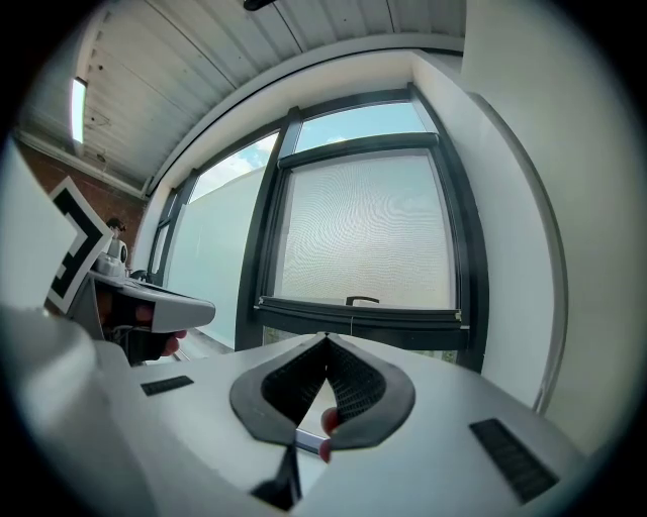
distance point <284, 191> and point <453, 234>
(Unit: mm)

Best guess: 806 mm.

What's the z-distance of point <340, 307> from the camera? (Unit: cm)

Looks like 52 cm.

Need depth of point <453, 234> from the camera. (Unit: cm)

Close to 45 cm.

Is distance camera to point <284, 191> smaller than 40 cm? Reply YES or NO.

NO

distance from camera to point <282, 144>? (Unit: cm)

Looks like 79 cm.

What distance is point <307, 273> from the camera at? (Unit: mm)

Its depth is about 660 mm.

